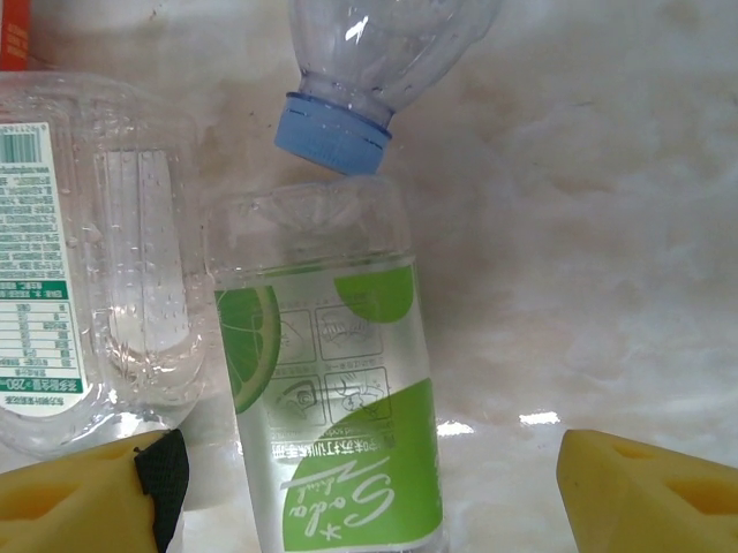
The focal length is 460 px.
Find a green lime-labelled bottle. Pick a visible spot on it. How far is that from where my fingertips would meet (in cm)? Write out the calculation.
Where the fingertips would meet: pixel (372, 452), depth ≈ 9.3 cm
Green lime-labelled bottle: pixel (334, 426), depth ≈ 11.3 cm
Ahead = object depth − fingertip depth = 11.3 − 9.3 = 2.0 cm
Right of the fingertips ≈ -0.9 cm
Down from the fingertips ≈ 0.1 cm
Total distance = √(ahead² + right² + down²) = √(2.0² + (-0.9)² + 0.1²) = 2.2 cm
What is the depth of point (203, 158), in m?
0.169
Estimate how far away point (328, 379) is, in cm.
11.2
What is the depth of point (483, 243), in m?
0.163
